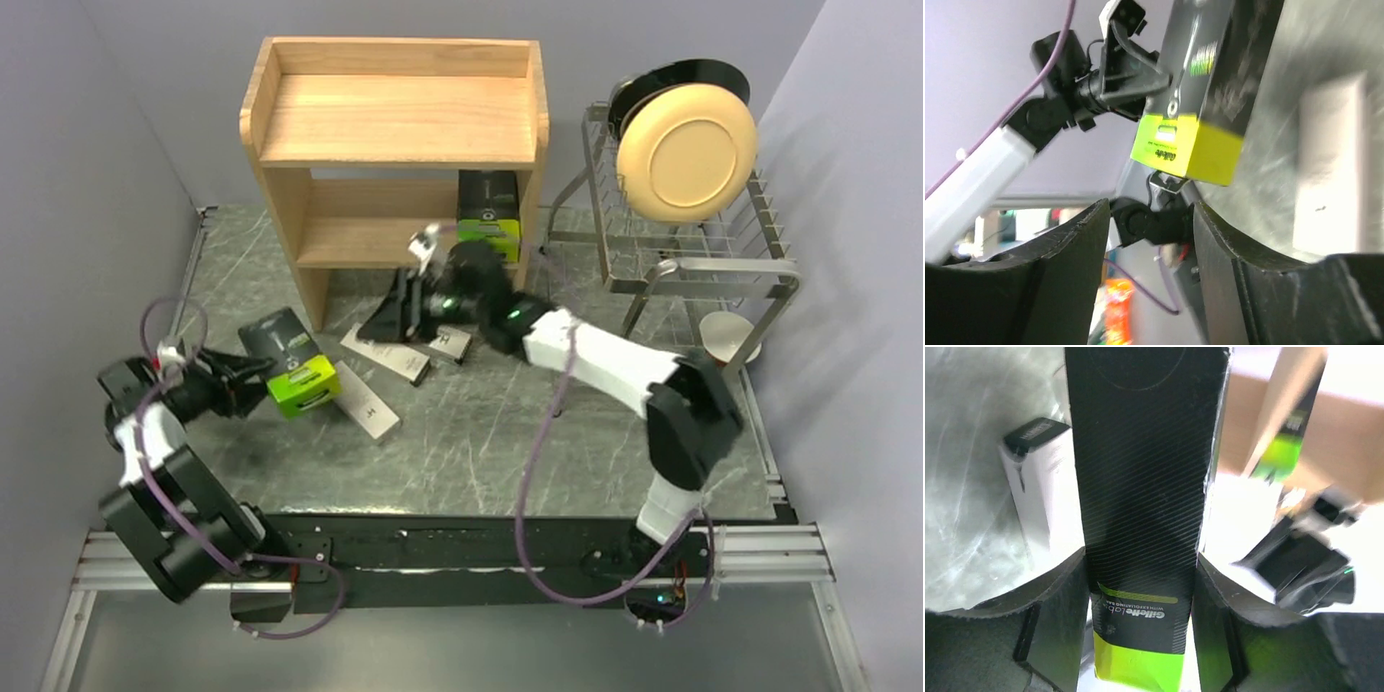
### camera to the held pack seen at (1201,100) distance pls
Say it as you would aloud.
Twenty-three centimetres

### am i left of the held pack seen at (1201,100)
Yes

